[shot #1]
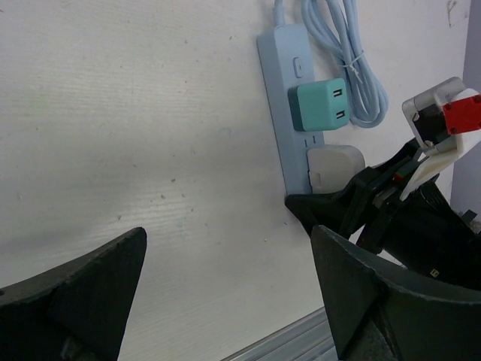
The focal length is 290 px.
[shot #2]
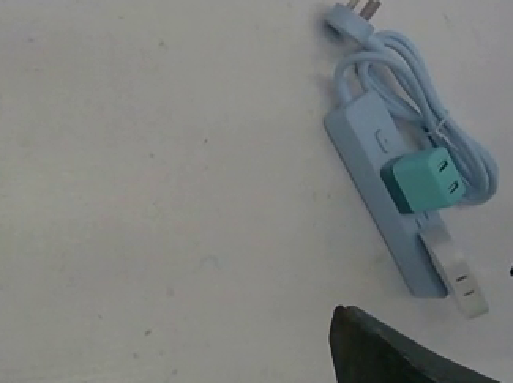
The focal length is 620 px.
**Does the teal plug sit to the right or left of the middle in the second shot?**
right

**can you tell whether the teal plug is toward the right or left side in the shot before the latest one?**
right

